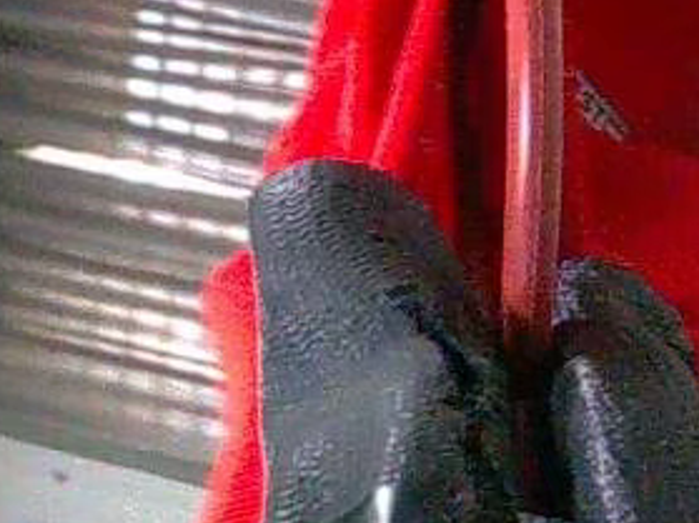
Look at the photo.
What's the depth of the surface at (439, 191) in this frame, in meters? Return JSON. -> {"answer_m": 0.11}
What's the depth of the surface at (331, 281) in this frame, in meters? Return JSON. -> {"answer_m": 0.07}
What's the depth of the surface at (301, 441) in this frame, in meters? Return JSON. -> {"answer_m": 0.06}
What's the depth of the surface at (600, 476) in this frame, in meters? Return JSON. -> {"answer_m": 0.06}
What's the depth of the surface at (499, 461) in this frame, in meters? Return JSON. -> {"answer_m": 0.06}
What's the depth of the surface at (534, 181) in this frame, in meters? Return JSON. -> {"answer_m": 0.09}
